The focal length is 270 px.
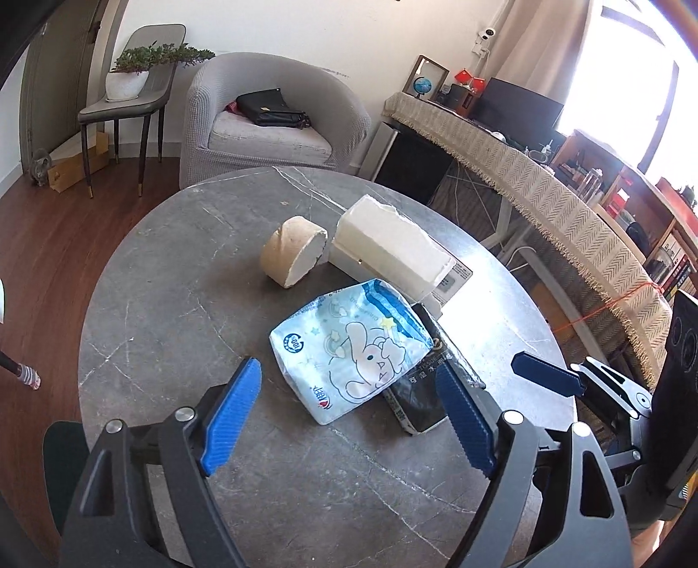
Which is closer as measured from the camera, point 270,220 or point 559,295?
point 270,220

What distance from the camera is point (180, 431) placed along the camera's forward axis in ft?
0.200

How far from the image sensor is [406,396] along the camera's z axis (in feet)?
0.446

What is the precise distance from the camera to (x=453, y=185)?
5.039 feet

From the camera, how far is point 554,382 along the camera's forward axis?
13.1 centimetres

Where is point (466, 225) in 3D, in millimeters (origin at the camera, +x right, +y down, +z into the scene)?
(721, -385, 1470)

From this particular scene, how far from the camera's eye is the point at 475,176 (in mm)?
1387

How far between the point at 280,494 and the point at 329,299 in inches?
4.24

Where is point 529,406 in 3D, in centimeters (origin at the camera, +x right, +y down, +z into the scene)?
(16.5, 10.6, 18.4)

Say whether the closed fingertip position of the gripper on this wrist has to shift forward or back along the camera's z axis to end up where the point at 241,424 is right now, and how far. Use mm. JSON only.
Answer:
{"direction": "back", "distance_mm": 44}

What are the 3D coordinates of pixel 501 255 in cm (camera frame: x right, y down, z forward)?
(73.0, -16.0, 110.6)

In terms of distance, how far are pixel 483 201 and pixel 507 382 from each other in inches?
57.23

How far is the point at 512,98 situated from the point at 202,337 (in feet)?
5.785

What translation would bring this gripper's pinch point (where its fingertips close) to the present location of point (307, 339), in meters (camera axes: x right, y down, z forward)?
(-0.020, -0.009, 0.009)

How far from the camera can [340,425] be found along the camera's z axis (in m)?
0.130

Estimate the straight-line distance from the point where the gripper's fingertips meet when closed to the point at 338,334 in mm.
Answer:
17

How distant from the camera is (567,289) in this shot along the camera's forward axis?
808 mm

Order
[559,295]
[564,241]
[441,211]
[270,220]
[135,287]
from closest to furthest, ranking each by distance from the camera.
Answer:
[135,287], [270,220], [564,241], [559,295], [441,211]

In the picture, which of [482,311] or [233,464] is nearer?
[233,464]

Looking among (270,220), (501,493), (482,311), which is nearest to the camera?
(501,493)

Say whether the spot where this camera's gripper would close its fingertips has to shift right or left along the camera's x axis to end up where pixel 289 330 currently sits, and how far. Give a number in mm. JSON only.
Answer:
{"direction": "left", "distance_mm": 30}

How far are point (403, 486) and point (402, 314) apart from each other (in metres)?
0.097

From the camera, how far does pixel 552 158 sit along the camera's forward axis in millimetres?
789

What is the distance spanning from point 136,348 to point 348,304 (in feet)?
0.405

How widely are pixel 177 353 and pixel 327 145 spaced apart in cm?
103.8

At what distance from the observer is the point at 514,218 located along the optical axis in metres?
1.047

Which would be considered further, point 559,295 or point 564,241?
point 559,295
